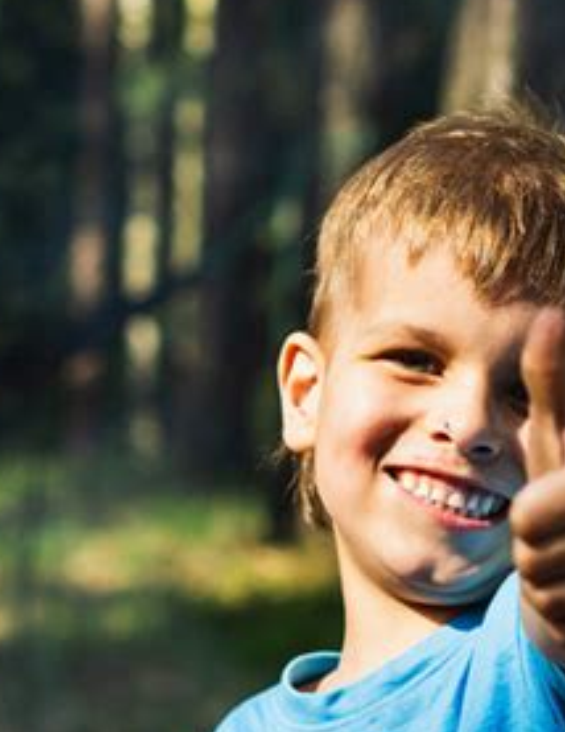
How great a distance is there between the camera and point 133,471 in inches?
829

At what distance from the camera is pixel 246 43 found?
18.3 meters

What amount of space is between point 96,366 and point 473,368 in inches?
775

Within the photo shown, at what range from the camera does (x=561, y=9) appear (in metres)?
5.33

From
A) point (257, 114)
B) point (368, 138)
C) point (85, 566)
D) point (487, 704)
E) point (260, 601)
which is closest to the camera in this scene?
point (487, 704)

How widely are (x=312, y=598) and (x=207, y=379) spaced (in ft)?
28.2

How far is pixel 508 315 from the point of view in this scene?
1758 mm

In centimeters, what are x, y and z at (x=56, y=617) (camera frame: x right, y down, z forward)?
(-127, 141, 1126)

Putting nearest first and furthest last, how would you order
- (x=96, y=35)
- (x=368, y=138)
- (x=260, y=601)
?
(x=368, y=138), (x=260, y=601), (x=96, y=35)

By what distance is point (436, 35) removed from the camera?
1015 inches

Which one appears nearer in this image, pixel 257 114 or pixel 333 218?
pixel 333 218

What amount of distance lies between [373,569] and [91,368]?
18826 mm

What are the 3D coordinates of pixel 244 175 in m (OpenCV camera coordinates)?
(-0.33, -1.65, 17.57)

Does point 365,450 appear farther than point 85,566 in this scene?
No

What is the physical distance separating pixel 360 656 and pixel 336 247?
40 cm

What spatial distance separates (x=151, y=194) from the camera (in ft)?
117

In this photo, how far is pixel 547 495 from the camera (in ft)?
4.53

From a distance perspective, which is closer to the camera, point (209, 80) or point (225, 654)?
point (225, 654)

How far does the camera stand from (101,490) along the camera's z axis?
1911 cm

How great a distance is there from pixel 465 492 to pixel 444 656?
0.51 ft

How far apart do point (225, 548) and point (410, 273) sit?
1160 cm

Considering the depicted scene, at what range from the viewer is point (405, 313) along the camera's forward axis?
71.3 inches

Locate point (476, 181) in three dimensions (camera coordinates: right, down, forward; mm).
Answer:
(178, -169, 1837)
